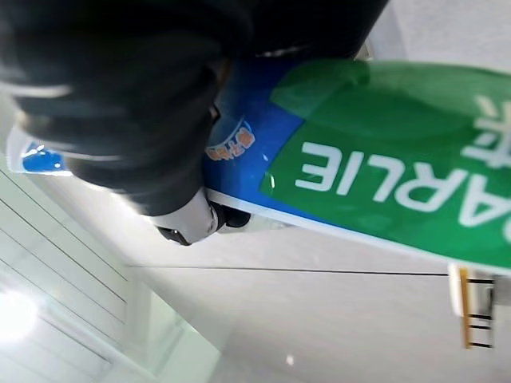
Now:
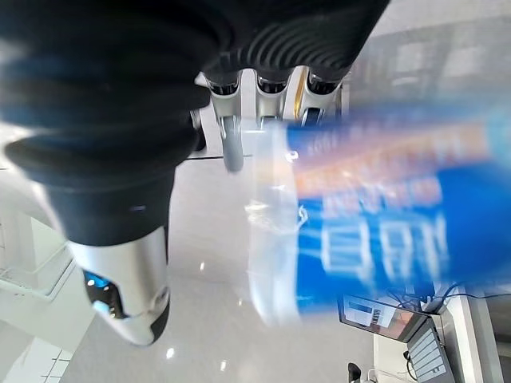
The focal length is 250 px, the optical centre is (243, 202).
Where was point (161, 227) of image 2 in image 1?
on the gripper
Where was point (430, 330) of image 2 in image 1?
out of view
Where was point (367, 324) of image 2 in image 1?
out of view
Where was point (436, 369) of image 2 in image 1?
out of view
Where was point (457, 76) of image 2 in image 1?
out of view
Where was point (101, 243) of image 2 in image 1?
on the gripper
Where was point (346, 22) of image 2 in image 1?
on the gripper
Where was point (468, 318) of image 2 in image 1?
out of view
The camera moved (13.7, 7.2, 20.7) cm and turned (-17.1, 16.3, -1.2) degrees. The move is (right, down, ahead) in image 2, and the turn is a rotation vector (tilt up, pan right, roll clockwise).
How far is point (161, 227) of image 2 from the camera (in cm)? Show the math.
Same point in image 1: it moves with the camera, so can't triangulate
Depth: about 7.4 cm
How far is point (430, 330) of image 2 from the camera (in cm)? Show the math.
Same point in image 1: out of view, so can't triangulate
Depth: about 64.1 cm
